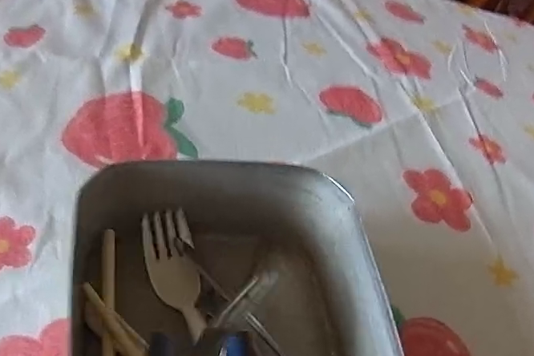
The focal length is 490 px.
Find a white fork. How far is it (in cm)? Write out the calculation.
Position in the image: (171, 271)
Endpoints: (155, 213), (193, 339)
Apparent size = √((193 − 155)² + (339 − 213)²) = 132 px
Actual size ≈ 6.3 cm
Distance from the camera = focal length × actual size ÷ apparent size = 490 × 6.3 ÷ 132 = 23.4 cm
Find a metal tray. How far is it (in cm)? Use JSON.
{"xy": [328, 310], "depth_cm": 23.8}
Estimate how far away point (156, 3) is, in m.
0.414
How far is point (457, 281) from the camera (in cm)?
26.4
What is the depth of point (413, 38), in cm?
45.3
